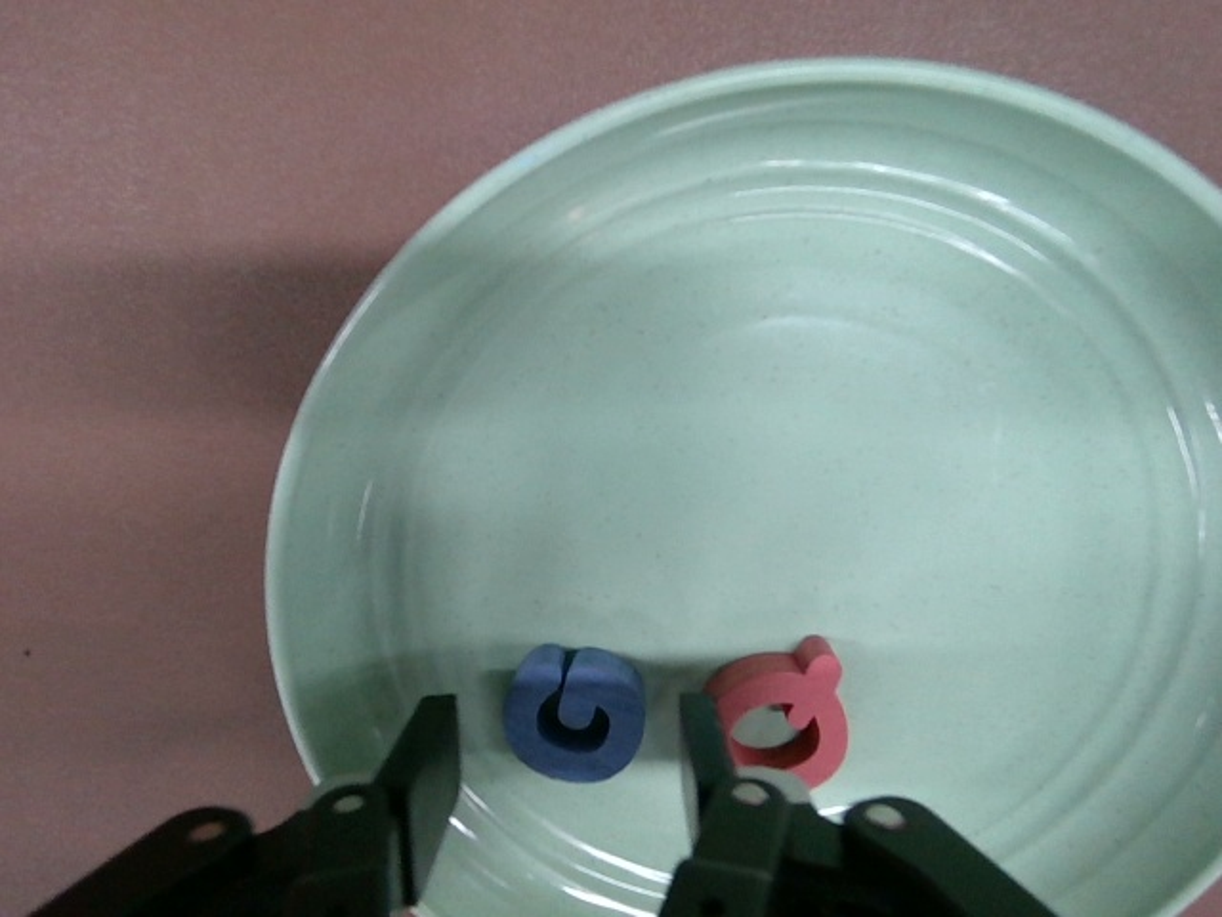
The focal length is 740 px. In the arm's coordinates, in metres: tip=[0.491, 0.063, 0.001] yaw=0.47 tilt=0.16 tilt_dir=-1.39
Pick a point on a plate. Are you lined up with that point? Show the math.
Plate: pixel (833, 348)
Where the gripper would land: (567, 730)
Offset right in the image ≈ 0.053 m
Offset up in the image ≈ 0.084 m
Image right, in the arm's axes = (cos(yaw), sin(yaw)) = (cos(0.47), sin(0.47)) = (0.892, 0.453)
Image up, in the arm's axes = (-sin(yaw), cos(yaw)) = (-0.453, 0.892)
Move = offset right × image right + offset up × image up = 0.053 × (0.892, 0.453) + 0.084 × (-0.453, 0.892) = (0.009, 0.099) m
New position = tip + move = (0.491, 0.063) + (0.009, 0.099) = (0.500, 0.162) m
Length of the move = √(0.009² + 0.099²) = 0.099 m
Lined up (within 0.02 m)? 0.099 ≥ 0.02, so no
